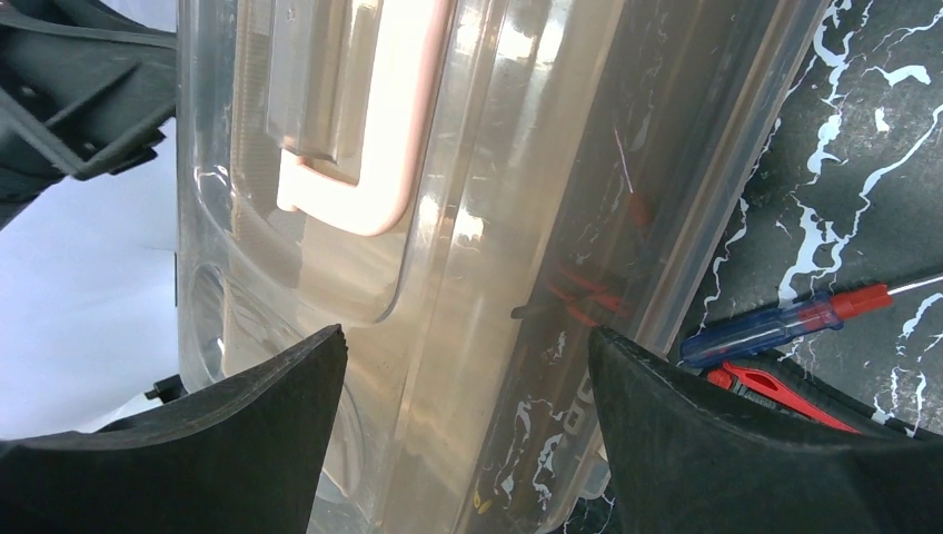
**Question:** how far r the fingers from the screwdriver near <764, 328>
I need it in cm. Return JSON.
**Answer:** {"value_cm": 20.2}

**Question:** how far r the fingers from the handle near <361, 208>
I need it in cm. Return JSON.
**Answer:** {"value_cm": 4.4}

